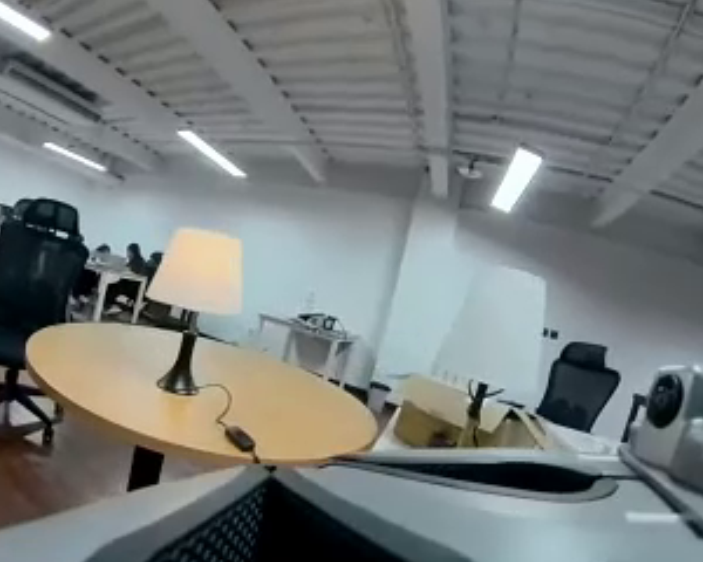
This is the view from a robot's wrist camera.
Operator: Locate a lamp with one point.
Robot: 198,284
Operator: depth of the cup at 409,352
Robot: I don't see the cup anywhere in the frame.
